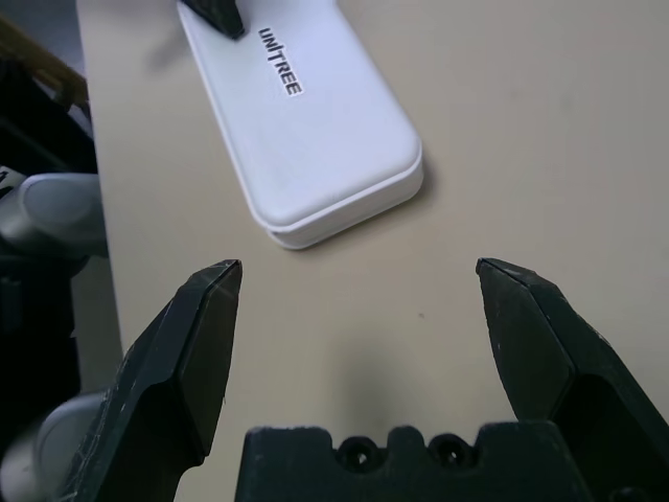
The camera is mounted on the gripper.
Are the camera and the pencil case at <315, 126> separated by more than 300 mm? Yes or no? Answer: No.
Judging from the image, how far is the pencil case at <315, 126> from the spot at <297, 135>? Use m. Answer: Roughly 0.010 m.
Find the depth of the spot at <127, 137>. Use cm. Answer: Roughly 25.9 cm.
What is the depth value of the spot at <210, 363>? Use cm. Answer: Roughly 9.4 cm.
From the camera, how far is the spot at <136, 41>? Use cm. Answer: Roughly 29.1 cm.
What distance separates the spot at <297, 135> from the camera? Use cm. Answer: Roughly 20.2 cm.
